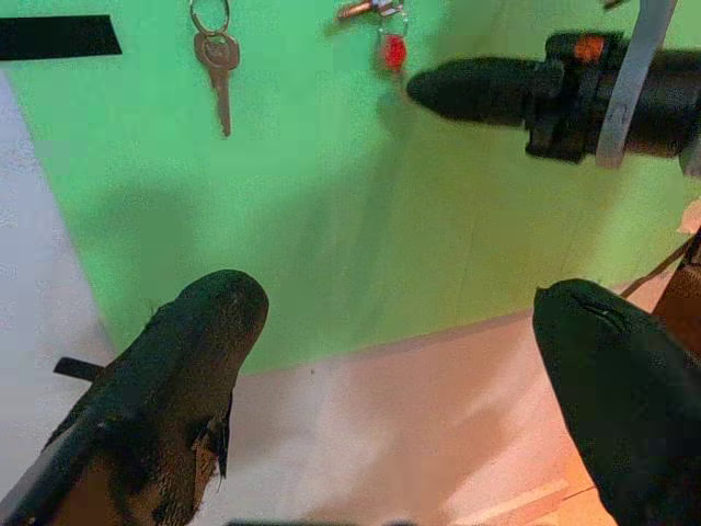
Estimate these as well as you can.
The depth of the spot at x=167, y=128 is 9.1 in.
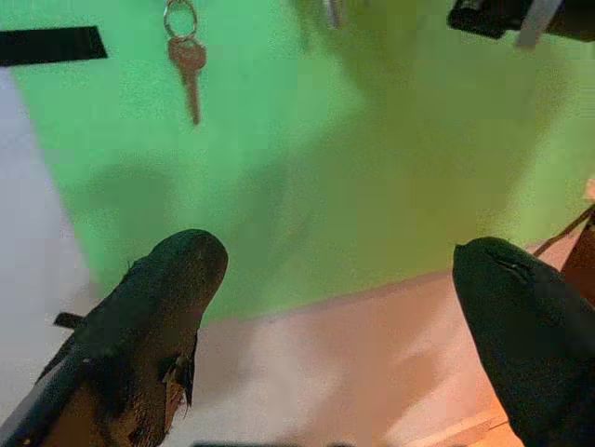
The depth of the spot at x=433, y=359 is 21.3 in.
